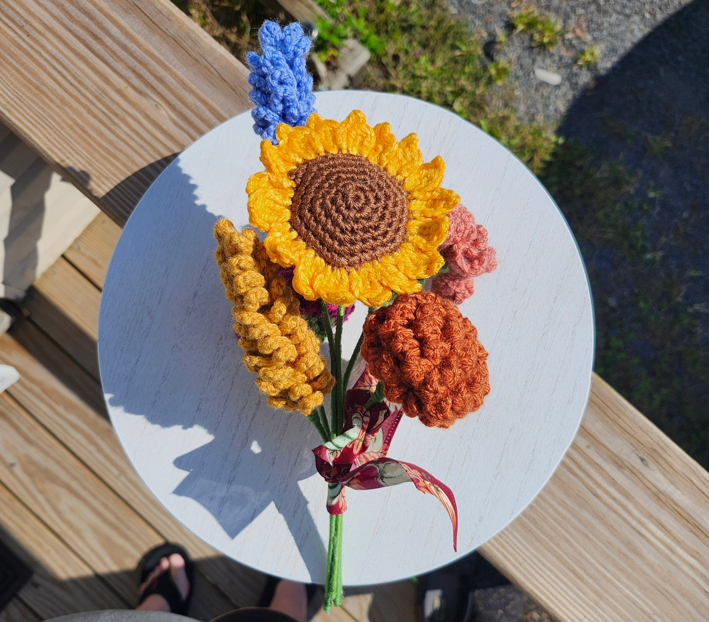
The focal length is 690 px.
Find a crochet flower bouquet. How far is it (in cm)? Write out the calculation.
Position in the image: (342, 260)
Endpoints: (296, 26), (453, 545)
Size in pixels = √((453 - 296)² + (545 - 26)²) = 542 px
Actual size ≈ 37.1 cm
Depth = focal length · actual size / size in pixels = 690 · 37.1 / 542 = 47.2 cm
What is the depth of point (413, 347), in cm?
46.0
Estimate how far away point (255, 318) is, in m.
0.47
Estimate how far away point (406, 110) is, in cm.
65.8
